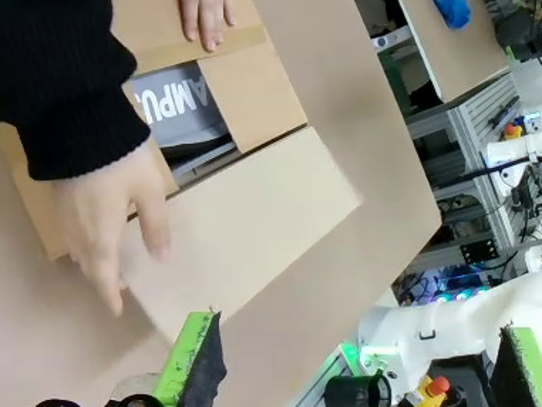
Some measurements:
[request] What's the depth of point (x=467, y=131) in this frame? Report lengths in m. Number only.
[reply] 1.73
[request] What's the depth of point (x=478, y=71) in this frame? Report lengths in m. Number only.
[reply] 1.95
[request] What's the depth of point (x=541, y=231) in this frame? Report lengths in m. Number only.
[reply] 1.90
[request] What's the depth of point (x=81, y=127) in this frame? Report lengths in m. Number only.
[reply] 0.33
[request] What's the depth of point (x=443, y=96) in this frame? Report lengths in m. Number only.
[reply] 1.65
